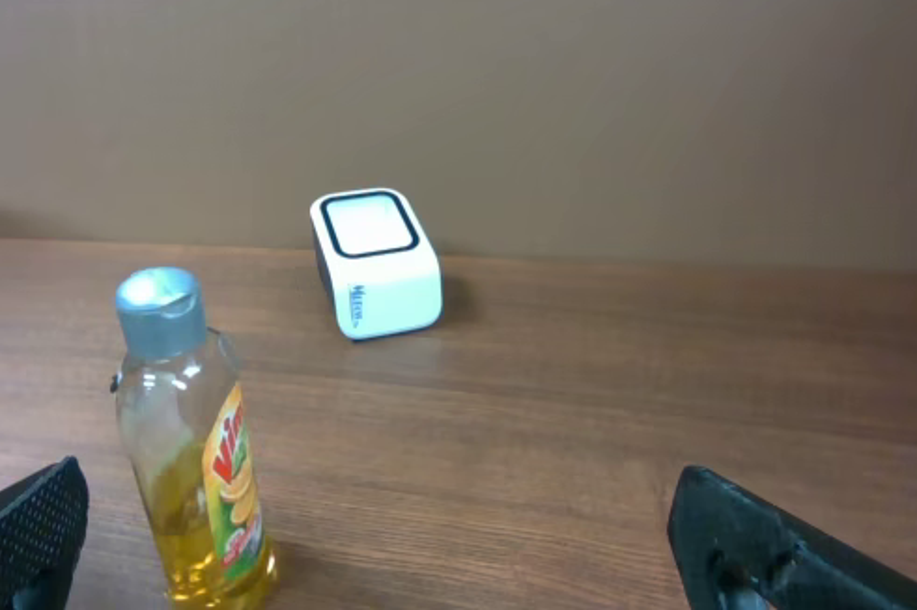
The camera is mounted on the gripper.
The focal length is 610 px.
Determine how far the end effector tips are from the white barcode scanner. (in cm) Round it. Approximately 39 cm.
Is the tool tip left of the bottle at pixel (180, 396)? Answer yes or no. No.
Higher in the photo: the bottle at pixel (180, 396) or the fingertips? The bottle at pixel (180, 396).
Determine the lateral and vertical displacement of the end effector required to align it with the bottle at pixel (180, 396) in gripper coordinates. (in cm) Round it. 7 cm left, 7 cm down.
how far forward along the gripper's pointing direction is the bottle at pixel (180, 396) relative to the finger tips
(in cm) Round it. Approximately 11 cm.
